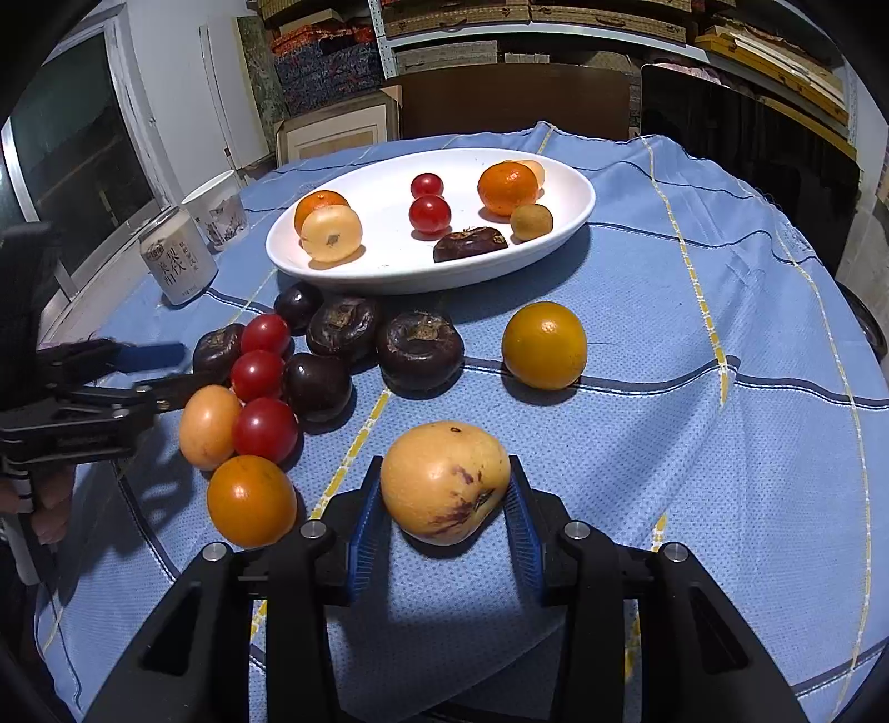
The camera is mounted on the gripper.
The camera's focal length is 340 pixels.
[request] distance from camera to the paper cup at <217, 208>?
[reply] 28.6cm
[request] Teleop here, how wide is the lone orange-yellow fruit at <545, 345> so I can set the jaws?
[reply] 3.6cm
[request] What is the direct line distance between the paper cup at <217, 208> and the lone orange-yellow fruit at <545, 345>?
[reply] 38.0cm
[request] For this photo, is the drink can at <178, 261> or the lone orange-yellow fruit at <545, 345> closer to the camera?
[reply] The lone orange-yellow fruit
